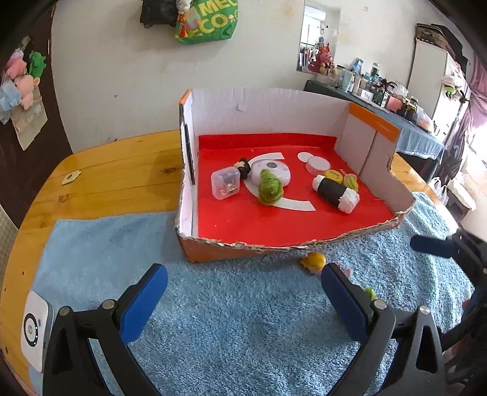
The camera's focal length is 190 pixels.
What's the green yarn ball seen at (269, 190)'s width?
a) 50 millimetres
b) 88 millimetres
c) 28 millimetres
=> c)
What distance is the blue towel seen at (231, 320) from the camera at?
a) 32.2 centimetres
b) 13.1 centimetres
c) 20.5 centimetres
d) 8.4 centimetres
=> b)
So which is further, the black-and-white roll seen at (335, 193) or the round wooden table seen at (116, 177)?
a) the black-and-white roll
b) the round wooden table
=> b)
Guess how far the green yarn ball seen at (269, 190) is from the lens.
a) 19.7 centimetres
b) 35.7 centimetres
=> a)
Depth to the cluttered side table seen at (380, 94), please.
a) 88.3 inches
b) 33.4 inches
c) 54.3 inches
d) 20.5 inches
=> b)
